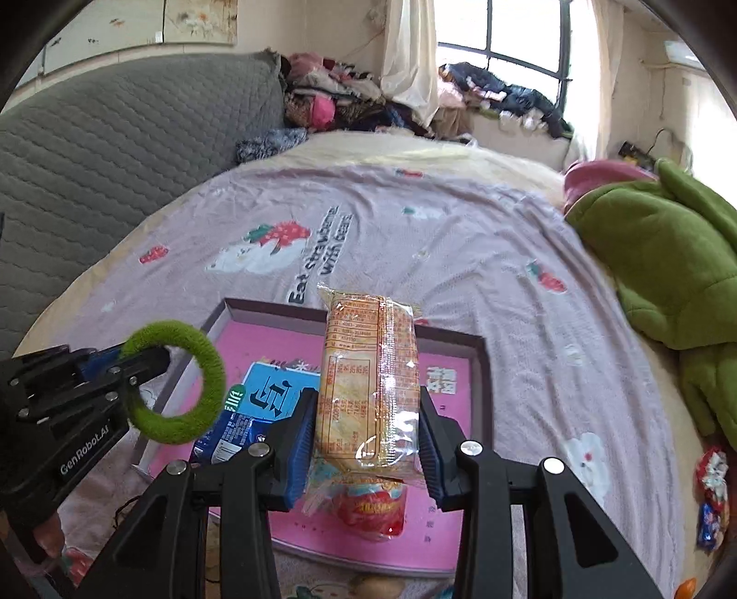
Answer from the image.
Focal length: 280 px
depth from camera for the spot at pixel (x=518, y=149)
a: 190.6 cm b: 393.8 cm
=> a: 190.6 cm
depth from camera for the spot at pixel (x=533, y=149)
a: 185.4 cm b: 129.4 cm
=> a: 185.4 cm
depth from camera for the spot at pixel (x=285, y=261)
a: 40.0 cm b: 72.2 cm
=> a: 40.0 cm
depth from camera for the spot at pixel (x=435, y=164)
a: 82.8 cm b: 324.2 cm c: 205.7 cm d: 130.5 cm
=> a: 82.8 cm
